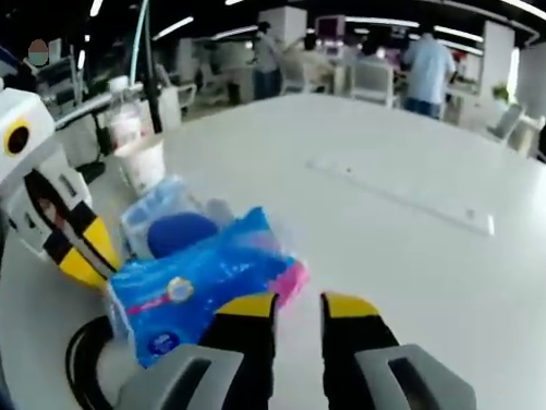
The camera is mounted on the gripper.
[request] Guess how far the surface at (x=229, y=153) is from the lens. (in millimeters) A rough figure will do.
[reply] 417 mm
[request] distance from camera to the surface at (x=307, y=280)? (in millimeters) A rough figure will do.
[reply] 190 mm
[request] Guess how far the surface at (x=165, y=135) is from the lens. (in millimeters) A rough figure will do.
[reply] 543 mm
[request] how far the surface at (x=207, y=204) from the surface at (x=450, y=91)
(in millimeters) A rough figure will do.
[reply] 2966 mm
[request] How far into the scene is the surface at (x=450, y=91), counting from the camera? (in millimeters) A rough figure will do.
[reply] 1855 mm
